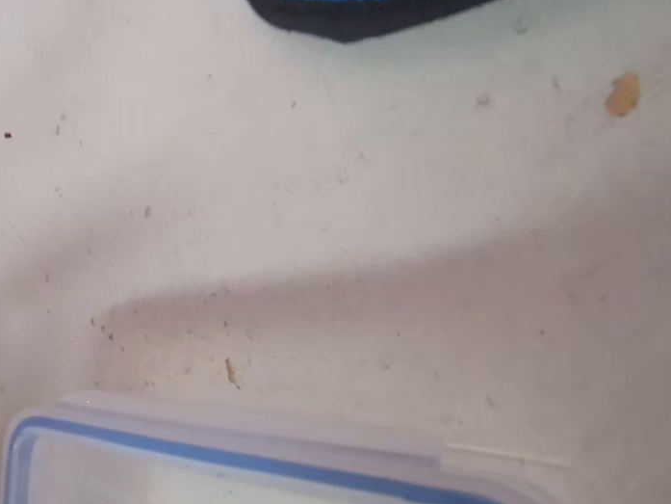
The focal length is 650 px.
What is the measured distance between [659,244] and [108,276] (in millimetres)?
160

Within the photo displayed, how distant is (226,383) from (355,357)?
42 mm

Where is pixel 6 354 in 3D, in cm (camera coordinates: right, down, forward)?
(-13.7, 3.9, 24.6)

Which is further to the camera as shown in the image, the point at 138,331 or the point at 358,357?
the point at 138,331

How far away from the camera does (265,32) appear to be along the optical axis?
0.21 metres

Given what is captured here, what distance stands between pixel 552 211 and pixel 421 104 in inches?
1.61

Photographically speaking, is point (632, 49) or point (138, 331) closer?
point (632, 49)

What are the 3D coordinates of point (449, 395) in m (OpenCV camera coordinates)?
(0.025, 0.033, 0.165)

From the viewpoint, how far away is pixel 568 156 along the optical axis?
164mm

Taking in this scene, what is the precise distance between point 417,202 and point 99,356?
12.0 centimetres

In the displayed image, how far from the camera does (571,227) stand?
0.16 metres

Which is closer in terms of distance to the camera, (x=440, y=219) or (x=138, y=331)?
(x=440, y=219)

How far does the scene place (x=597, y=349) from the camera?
0.505 ft

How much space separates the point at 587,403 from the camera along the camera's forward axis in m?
0.15

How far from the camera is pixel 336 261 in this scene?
0.604 ft

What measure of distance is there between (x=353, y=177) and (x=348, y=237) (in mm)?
15

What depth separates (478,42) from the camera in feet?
0.58

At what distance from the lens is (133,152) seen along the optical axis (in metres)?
0.23

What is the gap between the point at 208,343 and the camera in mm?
199

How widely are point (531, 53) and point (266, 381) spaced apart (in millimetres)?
98

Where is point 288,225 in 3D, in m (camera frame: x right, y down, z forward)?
(-0.015, -0.006, 0.193)
